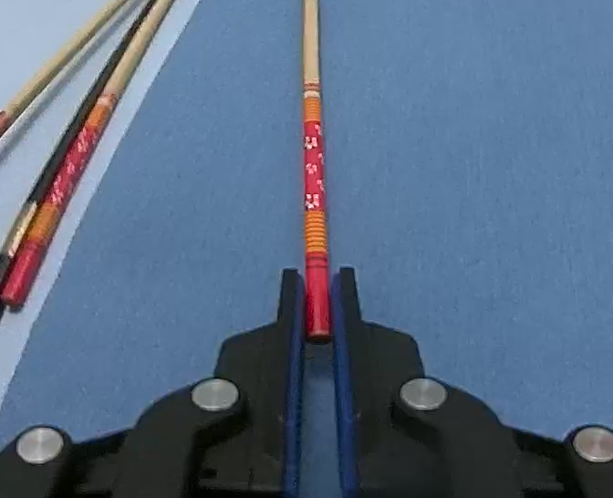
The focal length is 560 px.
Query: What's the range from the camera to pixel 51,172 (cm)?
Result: Approx. 17.1 cm.
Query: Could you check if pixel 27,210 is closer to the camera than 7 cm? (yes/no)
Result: No.
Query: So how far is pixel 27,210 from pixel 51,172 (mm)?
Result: Approx. 17 mm.
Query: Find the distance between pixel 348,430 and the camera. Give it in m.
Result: Approx. 0.082 m.
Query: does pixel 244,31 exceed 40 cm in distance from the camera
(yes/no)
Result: No.
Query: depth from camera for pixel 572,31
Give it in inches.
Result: Approx. 7.7 in.
